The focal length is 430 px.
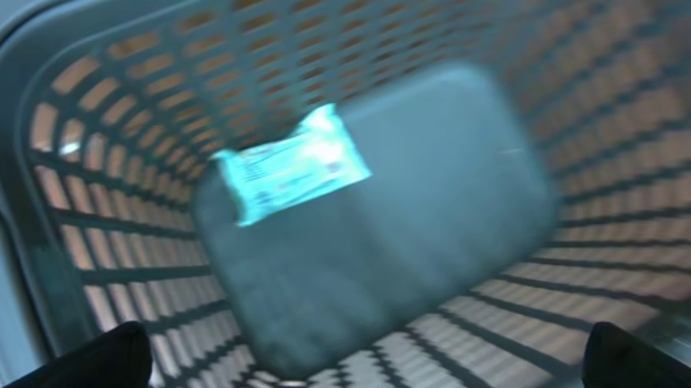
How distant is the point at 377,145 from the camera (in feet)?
1.51

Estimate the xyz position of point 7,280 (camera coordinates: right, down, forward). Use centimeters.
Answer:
(-14.1, 3.6, 18.2)

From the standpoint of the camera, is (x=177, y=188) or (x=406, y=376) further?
(x=177, y=188)

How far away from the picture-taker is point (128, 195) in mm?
314

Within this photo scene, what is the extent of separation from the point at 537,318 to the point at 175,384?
0.24 metres

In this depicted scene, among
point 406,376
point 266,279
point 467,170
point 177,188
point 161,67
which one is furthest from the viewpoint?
point 467,170

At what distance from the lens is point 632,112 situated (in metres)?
0.33

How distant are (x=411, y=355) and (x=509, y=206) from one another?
0.681 feet

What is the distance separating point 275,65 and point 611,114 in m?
0.28

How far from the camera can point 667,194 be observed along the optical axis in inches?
12.82

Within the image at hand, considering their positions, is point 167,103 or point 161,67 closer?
point 161,67

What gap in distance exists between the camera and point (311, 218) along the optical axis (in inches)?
17.35

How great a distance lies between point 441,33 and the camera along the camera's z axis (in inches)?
16.04

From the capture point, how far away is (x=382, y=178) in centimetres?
45.4

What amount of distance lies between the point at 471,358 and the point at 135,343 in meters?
0.24

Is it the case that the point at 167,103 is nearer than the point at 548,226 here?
Yes

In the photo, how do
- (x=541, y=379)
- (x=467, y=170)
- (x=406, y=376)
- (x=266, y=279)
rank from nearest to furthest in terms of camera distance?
(x=541, y=379) → (x=406, y=376) → (x=266, y=279) → (x=467, y=170)

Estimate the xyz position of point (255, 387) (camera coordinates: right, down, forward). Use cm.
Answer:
(-7.4, 15.9, 35.4)

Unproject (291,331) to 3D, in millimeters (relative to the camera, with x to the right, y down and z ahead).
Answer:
(-53, 135, 420)

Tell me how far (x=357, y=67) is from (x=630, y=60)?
221 millimetres

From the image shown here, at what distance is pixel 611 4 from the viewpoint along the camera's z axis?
313mm

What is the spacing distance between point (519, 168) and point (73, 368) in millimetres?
461

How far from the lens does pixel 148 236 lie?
318mm
